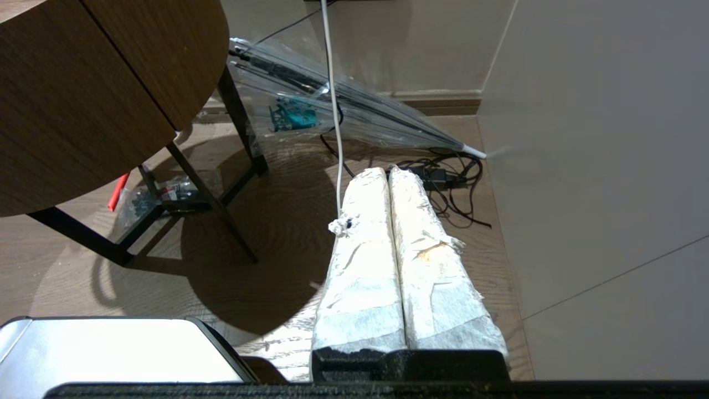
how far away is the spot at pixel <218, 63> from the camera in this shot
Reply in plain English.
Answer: The spot at pixel <218, 63> is at a depth of 36.5 centimeters.
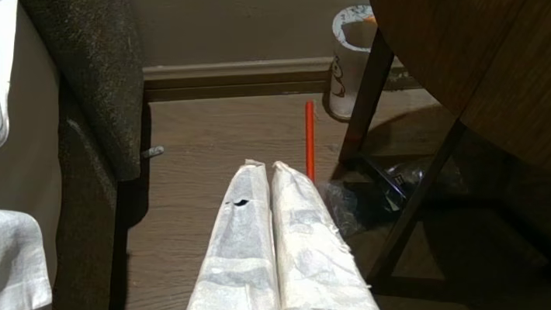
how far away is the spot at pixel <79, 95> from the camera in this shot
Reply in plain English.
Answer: The spot at pixel <79, 95> is at a depth of 53.6 centimeters.
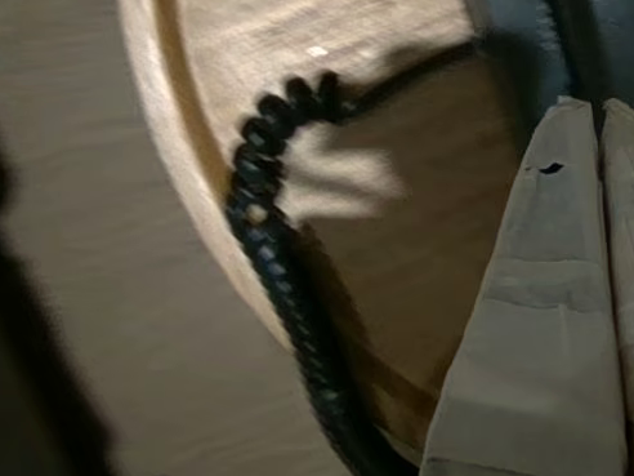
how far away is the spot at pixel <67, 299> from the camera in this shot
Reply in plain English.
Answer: The spot at pixel <67, 299> is at a depth of 92.0 centimeters.
